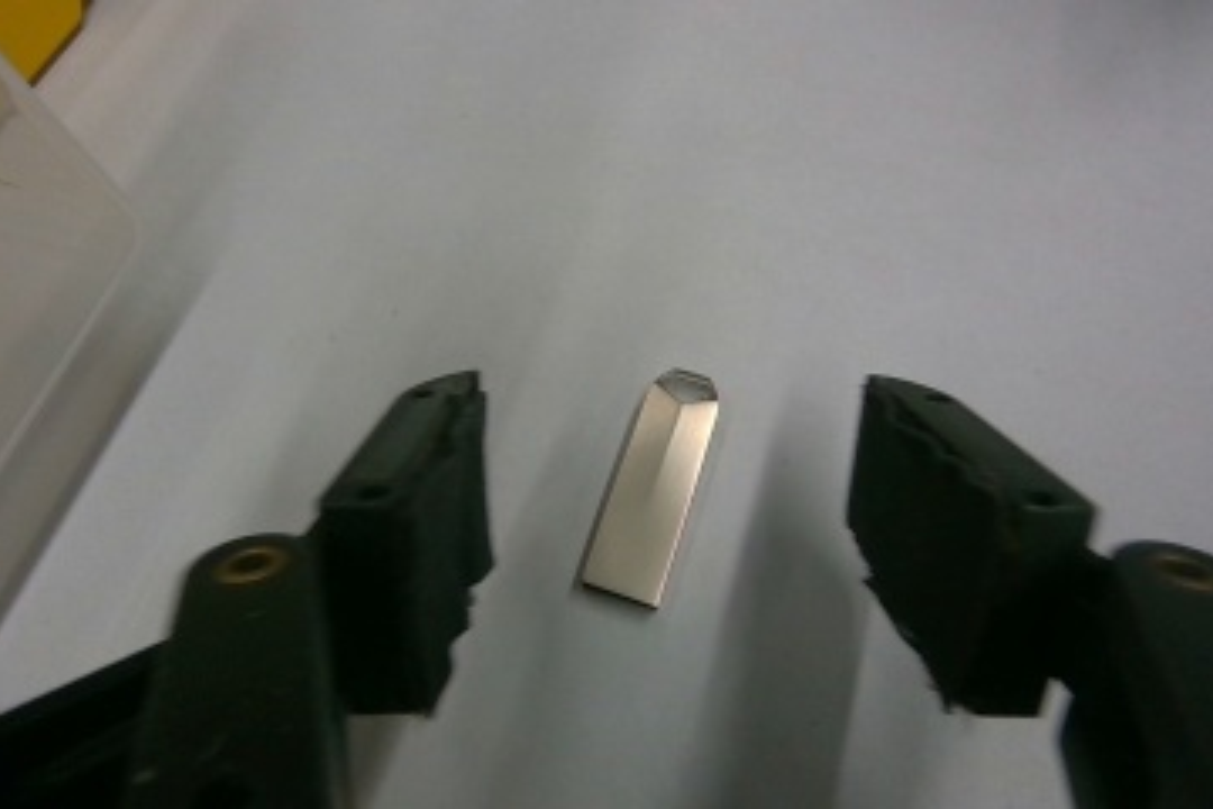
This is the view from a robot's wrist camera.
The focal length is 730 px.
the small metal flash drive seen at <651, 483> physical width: 0.5 inches
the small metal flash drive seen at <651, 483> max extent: 1.5 inches
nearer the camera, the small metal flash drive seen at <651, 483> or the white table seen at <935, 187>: The small metal flash drive
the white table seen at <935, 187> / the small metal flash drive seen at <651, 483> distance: 3.3 inches
